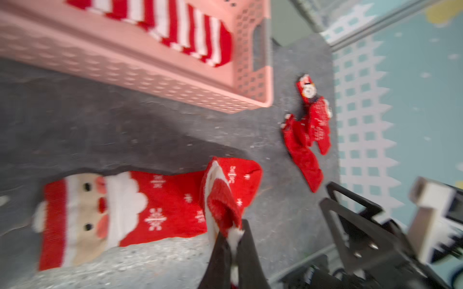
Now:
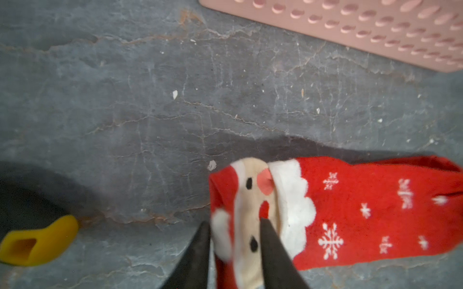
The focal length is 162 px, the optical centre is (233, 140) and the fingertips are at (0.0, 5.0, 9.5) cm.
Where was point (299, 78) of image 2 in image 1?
[114, 117]
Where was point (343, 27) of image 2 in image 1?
[139, 85]
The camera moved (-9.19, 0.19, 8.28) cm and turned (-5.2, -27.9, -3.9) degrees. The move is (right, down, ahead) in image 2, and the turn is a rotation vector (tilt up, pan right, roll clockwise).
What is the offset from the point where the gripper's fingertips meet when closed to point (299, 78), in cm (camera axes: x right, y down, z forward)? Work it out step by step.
Match in image 1: (114, 117)
Lens distortion: small
Without the rotation = (114, 117) rotated by (5.2, 27.9, 3.9) degrees = (210, 103)
Disparity in x = 210 - 299 = -89 px
Pixels from centre = 210 - 233 = -23 px
Depth = (focal length * move right - pixels from centre * move ahead) / disparity = (162 * (-9.19) - (-23) * 8.28) / (-89) = (-1488.78 - (-190.44)) / (-89) = -1298.34 / (-89) = 14.6 cm
Right of the camera ≈ 5.9 cm
Down from the camera ≈ -5.2 cm
From the fingertips = (right, down, depth) - fingertips = (5.9, -5.2, 14.6) - (0.0, 5.0, 9.5) = (5.9, -10.2, 5.1) cm
Would the fingertips close on that exact spot? no
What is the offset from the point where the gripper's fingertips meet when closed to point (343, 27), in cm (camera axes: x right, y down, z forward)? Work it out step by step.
Match in image 1: (139, 85)
Lens distortion: small
Without the rotation = (139, 85) rotated by (5.2, 27.9, 3.9) degrees = (229, 73)
Disparity in x = 229 - 343 = -114 px
Pixels from centre = 229 - 233 = -4 px
Depth = (focal length * move right - pixels from centre * move ahead) / disparity = (162 * (-9.19) - (-4) * 8.28) / (-114) = (-1488.78 - (-33.12)) / (-114) = -1455.66 / (-114) = 12.8 cm
Right of the camera ≈ 8.7 cm
Down from the camera ≈ -8.4 cm
From the fingertips = (right, down, depth) - fingertips = (8.7, -8.4, 12.8) - (0.0, 5.0, 9.5) = (8.7, -13.4, 3.3) cm
Would the fingertips close on that exact spot? no
